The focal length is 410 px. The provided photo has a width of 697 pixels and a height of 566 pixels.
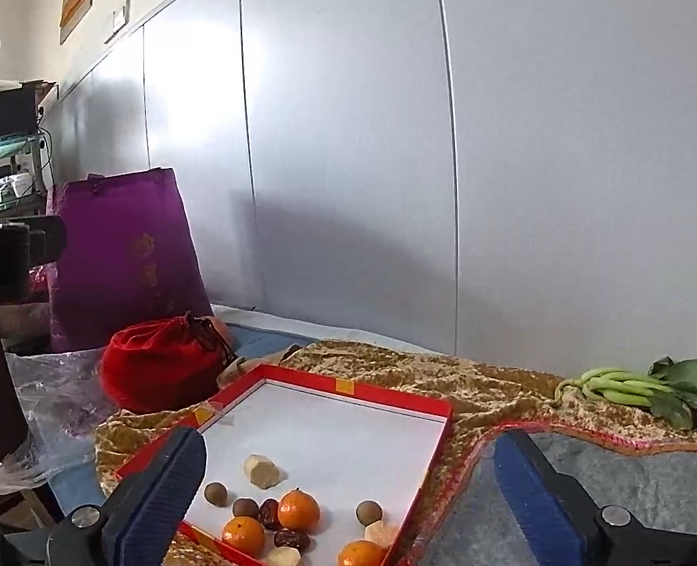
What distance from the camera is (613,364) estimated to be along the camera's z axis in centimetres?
45.1

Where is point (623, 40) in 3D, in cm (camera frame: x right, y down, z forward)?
(32.2, -29.7, 34.0)

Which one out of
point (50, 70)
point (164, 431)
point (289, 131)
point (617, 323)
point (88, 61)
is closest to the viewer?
point (164, 431)

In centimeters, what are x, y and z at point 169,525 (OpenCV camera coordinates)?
(-4.3, 5.7, 7.8)

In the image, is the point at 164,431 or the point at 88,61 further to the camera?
the point at 88,61

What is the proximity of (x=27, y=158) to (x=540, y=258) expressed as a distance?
1.681 meters

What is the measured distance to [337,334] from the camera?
0.664 meters

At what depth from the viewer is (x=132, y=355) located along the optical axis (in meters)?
0.452

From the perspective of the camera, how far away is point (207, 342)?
0.528 m

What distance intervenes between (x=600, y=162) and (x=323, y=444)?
1.491 ft

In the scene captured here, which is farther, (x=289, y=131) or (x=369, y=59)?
(x=289, y=131)

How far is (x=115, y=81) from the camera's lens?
95.4cm

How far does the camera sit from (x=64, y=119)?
1248 millimetres

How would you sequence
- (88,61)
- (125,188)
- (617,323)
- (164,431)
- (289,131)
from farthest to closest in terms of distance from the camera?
(88,61)
(289,131)
(125,188)
(617,323)
(164,431)

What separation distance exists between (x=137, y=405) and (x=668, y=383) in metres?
0.657

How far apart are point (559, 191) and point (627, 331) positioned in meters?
0.198

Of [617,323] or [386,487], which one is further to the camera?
[617,323]

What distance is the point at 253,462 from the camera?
0.342 m

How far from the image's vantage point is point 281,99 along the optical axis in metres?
0.646

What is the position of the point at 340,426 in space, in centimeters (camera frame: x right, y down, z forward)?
(-0.9, 15.9, 43.7)

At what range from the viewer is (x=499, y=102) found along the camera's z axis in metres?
0.458

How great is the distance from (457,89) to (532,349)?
0.363 meters

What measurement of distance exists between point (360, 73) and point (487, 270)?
1.117 feet
